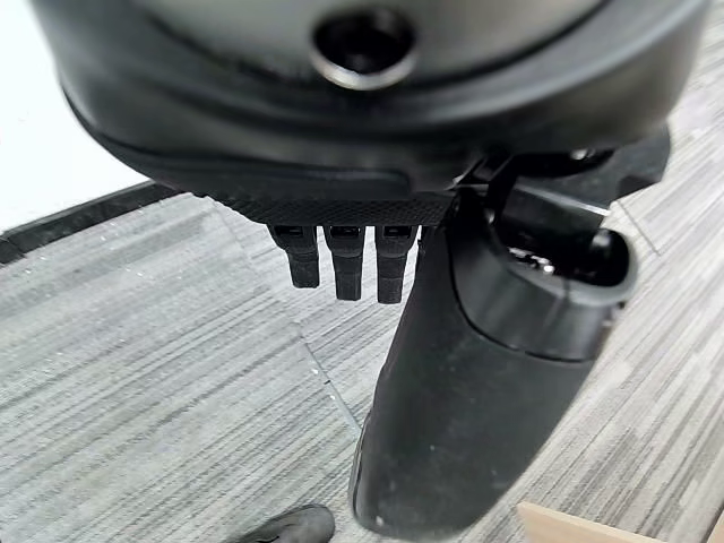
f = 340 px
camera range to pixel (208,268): 60 centimeters
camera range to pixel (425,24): 4 centimeters
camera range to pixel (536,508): 56 centimeters
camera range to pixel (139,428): 50 centimeters
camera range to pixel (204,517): 50 centimeters
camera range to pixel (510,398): 6 centimeters
